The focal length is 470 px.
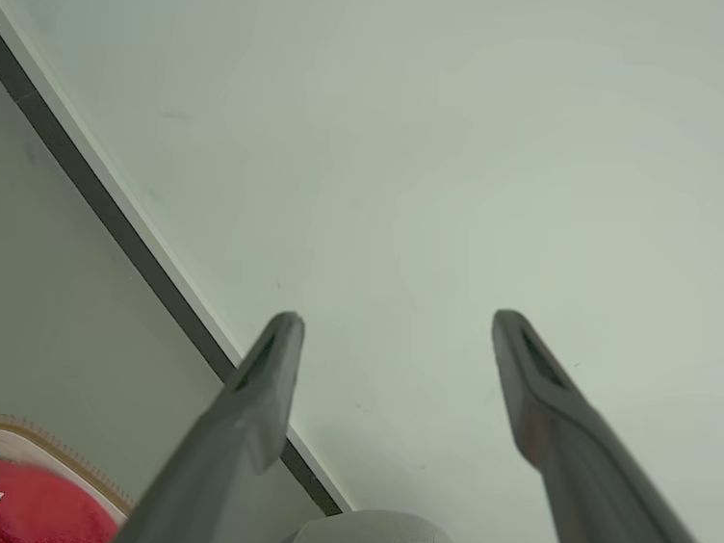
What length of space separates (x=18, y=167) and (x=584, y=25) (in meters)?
0.74

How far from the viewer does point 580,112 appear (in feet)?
1.94

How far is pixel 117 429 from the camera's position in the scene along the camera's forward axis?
629 millimetres

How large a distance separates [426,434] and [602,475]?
845 millimetres

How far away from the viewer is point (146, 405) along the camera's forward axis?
0.69 meters

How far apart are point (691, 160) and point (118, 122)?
77.2 cm

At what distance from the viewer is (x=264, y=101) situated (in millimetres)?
622

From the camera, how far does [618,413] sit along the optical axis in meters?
0.80

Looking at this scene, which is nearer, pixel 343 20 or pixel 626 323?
pixel 343 20

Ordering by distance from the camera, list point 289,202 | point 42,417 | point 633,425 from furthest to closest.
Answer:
point 633,425 > point 289,202 > point 42,417

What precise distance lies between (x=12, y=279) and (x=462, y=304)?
60.1cm

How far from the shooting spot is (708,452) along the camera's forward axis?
816mm

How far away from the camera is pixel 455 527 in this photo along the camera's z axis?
0.96 m

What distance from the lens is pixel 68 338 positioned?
2.009 feet

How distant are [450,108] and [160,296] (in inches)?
20.76

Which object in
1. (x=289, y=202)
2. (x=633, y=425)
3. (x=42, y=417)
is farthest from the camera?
(x=633, y=425)

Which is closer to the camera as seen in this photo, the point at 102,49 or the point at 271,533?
the point at 102,49

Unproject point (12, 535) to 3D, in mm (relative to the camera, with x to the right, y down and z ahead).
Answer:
(-274, 207, 360)

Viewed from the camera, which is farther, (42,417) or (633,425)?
(633,425)

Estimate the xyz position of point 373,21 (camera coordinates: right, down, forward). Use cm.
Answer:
(1.4, -30.0, 57.0)

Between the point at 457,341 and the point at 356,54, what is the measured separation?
0.45 metres

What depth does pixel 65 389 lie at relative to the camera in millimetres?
582

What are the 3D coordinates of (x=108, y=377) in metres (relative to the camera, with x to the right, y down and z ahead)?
(-0.346, 0.146, 0.646)
